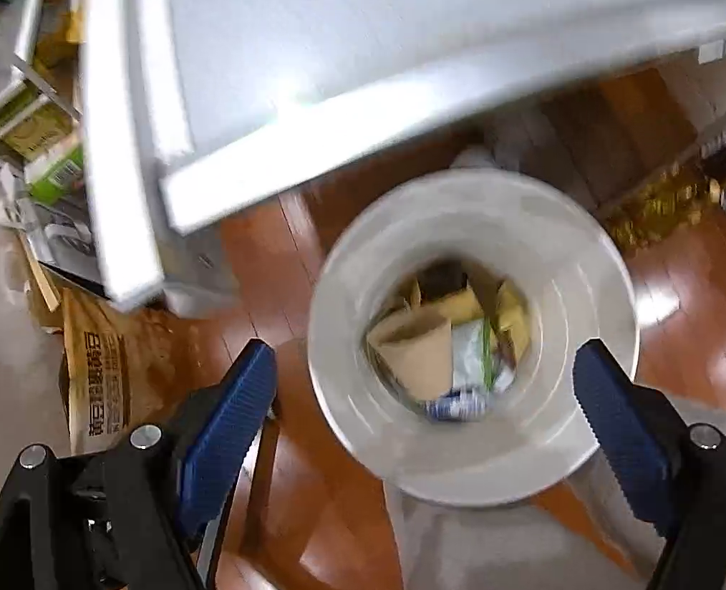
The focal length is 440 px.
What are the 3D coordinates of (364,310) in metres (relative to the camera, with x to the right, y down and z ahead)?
(0.002, 0.016, 0.454)

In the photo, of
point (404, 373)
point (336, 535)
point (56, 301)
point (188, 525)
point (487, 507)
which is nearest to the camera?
point (188, 525)

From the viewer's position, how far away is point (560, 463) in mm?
325

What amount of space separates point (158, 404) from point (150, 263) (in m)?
0.708

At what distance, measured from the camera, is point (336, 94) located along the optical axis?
130mm

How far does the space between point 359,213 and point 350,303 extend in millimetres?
475

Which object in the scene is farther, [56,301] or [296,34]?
[56,301]

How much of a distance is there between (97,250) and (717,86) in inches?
35.53

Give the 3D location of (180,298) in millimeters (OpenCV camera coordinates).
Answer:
(-59, 2, 134)

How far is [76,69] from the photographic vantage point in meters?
0.627

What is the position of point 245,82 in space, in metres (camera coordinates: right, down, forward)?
(-0.042, -0.070, 0.134)

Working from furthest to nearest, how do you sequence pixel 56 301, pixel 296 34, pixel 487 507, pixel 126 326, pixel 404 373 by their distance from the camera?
pixel 126 326
pixel 56 301
pixel 404 373
pixel 487 507
pixel 296 34

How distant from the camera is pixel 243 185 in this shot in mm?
122

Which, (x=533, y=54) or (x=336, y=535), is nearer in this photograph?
(x=533, y=54)

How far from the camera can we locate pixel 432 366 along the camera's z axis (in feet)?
1.563

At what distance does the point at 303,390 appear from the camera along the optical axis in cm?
82.9

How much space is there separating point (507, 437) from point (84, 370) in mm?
562

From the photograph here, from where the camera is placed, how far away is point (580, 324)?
0.401 m

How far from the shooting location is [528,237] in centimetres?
40.9

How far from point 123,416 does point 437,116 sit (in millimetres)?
691

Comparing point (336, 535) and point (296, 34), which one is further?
point (336, 535)

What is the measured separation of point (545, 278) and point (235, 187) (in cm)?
39.5

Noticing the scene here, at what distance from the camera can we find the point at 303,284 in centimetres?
85.1
